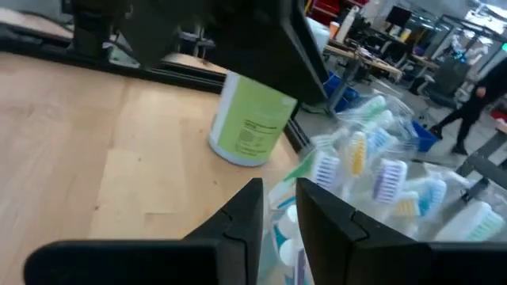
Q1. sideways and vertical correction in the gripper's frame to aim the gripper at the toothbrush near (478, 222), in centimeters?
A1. Shift 10.8 centimeters to the right and 3.1 centimeters down.

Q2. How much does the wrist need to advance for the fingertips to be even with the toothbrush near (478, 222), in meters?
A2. 0.015 meters or so.

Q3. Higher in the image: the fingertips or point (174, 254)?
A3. The fingertips are higher in the image.

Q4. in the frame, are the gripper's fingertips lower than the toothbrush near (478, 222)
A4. No.

